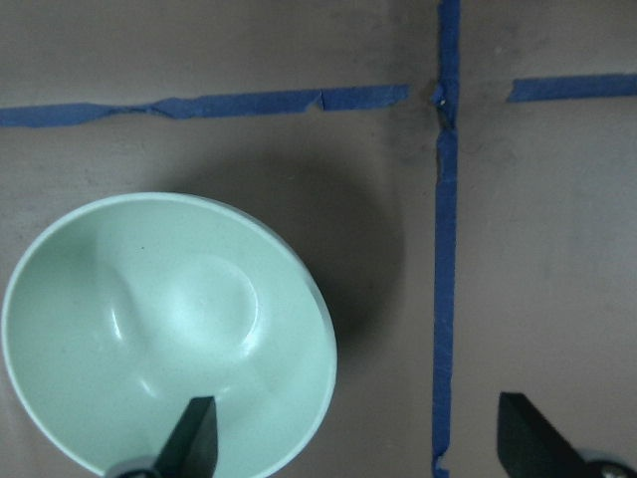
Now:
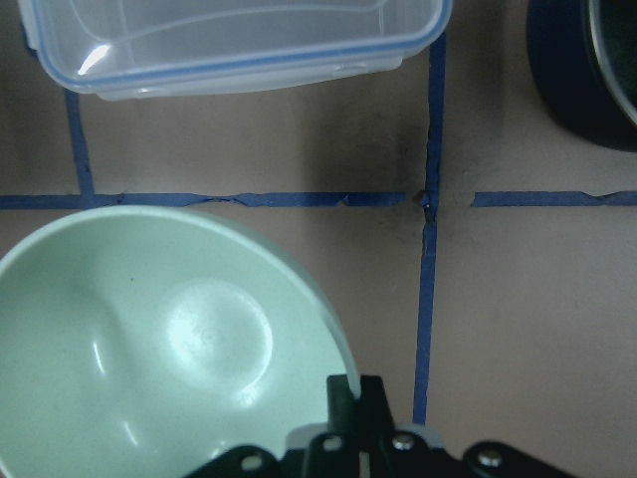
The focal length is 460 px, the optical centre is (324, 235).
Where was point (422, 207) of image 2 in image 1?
[434, 106]
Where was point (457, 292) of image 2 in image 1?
[490, 235]
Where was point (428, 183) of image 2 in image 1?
[442, 68]
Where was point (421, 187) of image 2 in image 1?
[432, 75]
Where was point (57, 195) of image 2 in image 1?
out of view
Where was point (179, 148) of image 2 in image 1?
[64, 34]
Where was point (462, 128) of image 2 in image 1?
out of view
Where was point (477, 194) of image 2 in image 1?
[516, 83]
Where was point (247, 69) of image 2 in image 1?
out of view
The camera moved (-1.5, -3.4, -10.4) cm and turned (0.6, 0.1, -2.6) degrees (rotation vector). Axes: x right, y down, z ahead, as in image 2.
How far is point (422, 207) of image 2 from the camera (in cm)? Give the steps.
Match in image 1: (434, 106)
Lens distortion: small
Corrected for the turn = (434, 106) rotated by (-0.6, -0.1, 2.6) degrees = (438, 116)
Shift in y = 116 - 207 = -91 px
Pixels from centre = 116 - 235 = -119 px
Depth = (focal length * move down - pixels from centre * move ahead) / shift = (460 * (-3.4) - (-119) * (-10.4)) / (-91) = (-1564 - 1237.6) / (-91) = -2801.6 / (-91) = 30.8 cm
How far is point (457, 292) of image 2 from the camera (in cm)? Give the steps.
Match in image 1: (490, 235)
Lens distortion: small
Corrected for the turn = (490, 235) rotated by (-0.6, -0.1, 2.6) degrees = (489, 247)
Shift in y = 247 - 292 = -45 px
Pixels from centre = 247 - 235 = 12 px
Depth = (focal length * move down - pixels from centre * move ahead) / shift = (460 * (-3.4) - 12 * (-10.4)) / (-45) = (-1564 - (-124.8)) / (-45) = -1439.2 / (-45) = 32.0 cm
